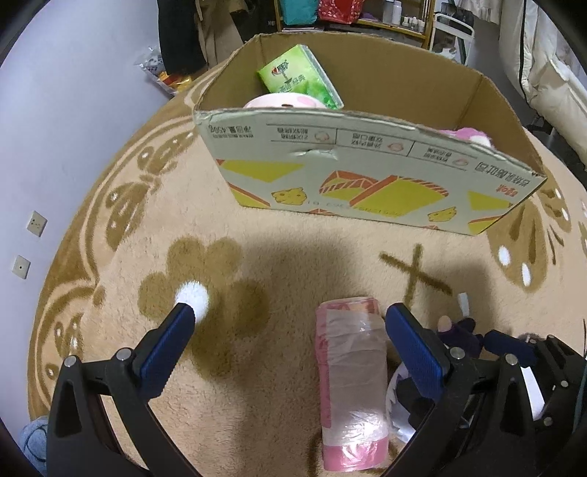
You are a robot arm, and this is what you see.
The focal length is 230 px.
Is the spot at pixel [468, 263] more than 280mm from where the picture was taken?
no
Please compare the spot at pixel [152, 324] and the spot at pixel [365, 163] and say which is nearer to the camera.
spot at pixel [365, 163]
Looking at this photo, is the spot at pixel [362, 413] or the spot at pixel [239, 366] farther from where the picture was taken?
spot at pixel [239, 366]
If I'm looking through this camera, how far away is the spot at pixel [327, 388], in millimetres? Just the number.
126
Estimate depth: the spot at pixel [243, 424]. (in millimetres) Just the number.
128
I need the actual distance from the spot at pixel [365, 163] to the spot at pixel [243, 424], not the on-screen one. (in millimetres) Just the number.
203
